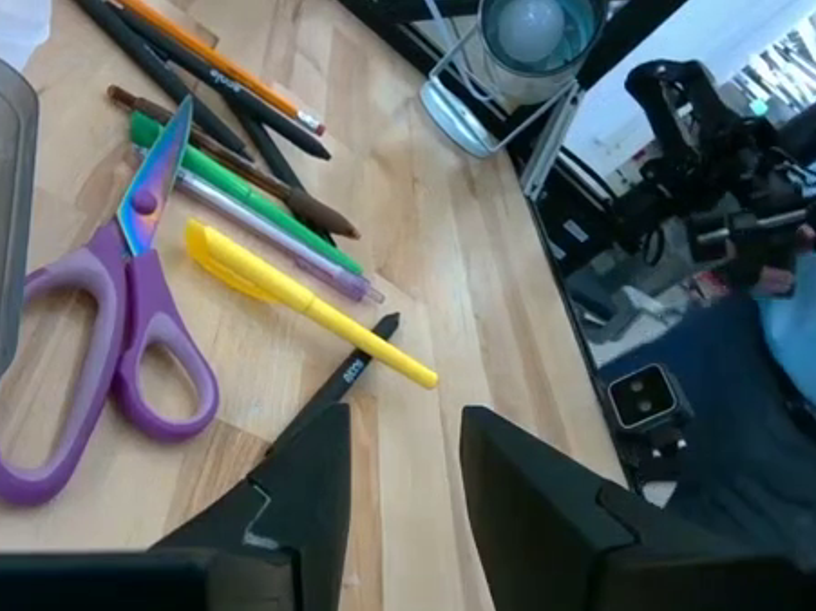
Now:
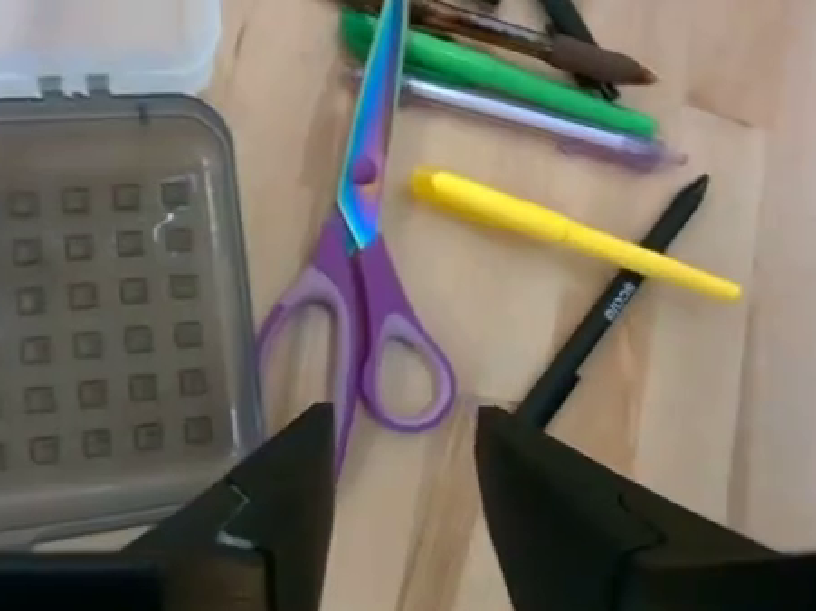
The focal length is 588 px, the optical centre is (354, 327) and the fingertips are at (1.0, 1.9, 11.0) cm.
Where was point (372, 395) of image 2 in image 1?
[132, 385]
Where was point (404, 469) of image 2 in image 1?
[153, 486]
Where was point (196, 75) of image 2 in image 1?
[14, 48]
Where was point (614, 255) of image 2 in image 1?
[347, 331]
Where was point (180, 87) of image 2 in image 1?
out of view
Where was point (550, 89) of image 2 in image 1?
[289, 219]
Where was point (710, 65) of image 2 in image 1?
[386, 257]
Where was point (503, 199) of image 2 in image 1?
[263, 261]
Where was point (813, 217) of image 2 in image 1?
[464, 366]
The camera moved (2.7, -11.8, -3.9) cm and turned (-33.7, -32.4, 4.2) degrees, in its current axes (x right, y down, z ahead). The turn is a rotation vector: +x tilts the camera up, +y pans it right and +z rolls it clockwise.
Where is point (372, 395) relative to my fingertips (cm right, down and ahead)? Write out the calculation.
In image 1: (132, 385)
Lens distortion: small
With the camera's turn undone = (132, 385) rotated by (33.7, 32.4, -4.2) degrees = (471, 14)
Parallax in y = 14 - 395 = -381 px
Pixels from centre = 14 - 327 = -313 px
Depth = (focal length · move down - pixels from centre · move ahead) / parallax = (588 · (-11.8) - (-313) · (-3.9)) / (-381) = (-6938.4 - 1220.7) / (-381) = -8159.1 / (-381) = 21.4 cm
Right of the camera = (x - centre x) · depth / focal length = (372 - 354) · 21.4 / 588 = 0.7 cm
Down from the camera = (y - centre y) · depth / focal length = (395 - 327) · 21.4 / 588 = 2.5 cm
Offset = (right, down, depth) - fingertips = (0.7, 2.5, 21.4) - (1.0, 1.9, 11.0) = (-0.3, 0.6, 10.4) cm
Would the fingertips close on that exact spot? no
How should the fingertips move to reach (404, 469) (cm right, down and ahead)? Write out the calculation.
In image 1: (153, 486)
Lens distortion: small
With the camera's turn undone = (153, 486) rotated by (33.7, 32.4, -4.2) degrees = (504, 121)
Parallax in y = 121 - 469 = -348 px
Pixels from centre = 121 - 327 = -206 px
Depth = (focal length · move down - pixels from centre · move ahead) / parallax = (588 · (-11.8) - (-206) · (-3.9)) / (-348) = (-6938.4 - 803.4) / (-348) = -7741.8 / (-348) = 22.2 cm
Right of the camera = (x - centre x) · depth / focal length = (404 - 354) · 22.2 / 588 = 1.9 cm
Down from the camera = (y - centre y) · depth / focal length = (469 - 327) · 22.2 / 588 = 5.4 cm
Offset = (right, down, depth) - fingertips = (1.9, 5.4, 22.2) - (1.0, 1.9, 11.0) = (0.9, 3.5, 11.2) cm
Would the fingertips close on that exact spot? no
